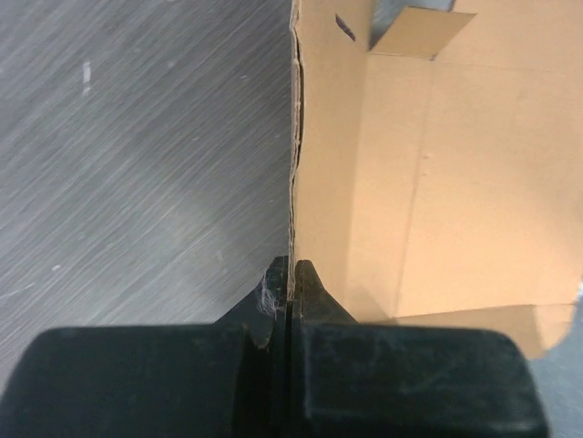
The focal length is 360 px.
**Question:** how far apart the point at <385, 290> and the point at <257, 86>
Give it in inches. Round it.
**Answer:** 9 in

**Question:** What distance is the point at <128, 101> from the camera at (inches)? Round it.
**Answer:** 11 in

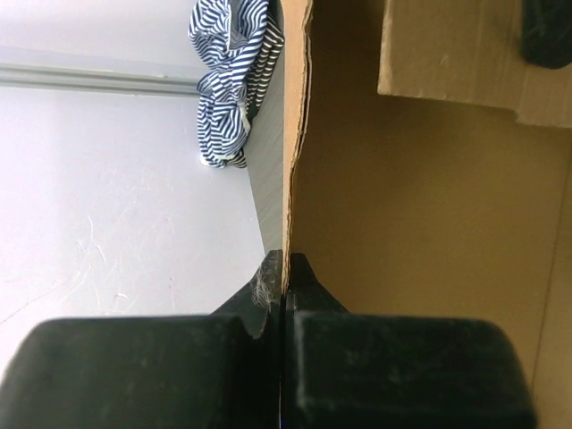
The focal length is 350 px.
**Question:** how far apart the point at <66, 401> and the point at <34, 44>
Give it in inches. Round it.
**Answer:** 31 in

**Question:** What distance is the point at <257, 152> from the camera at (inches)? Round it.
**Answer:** 26 in

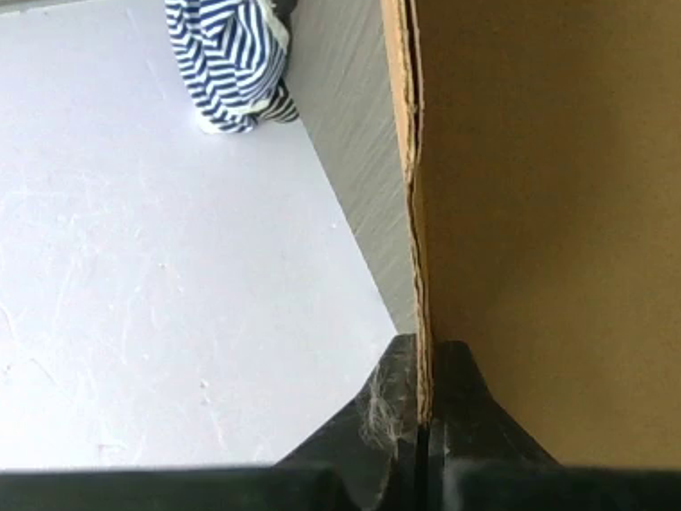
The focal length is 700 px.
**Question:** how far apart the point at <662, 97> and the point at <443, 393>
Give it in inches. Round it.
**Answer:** 3 in

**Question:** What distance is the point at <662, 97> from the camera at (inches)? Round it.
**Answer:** 6 in

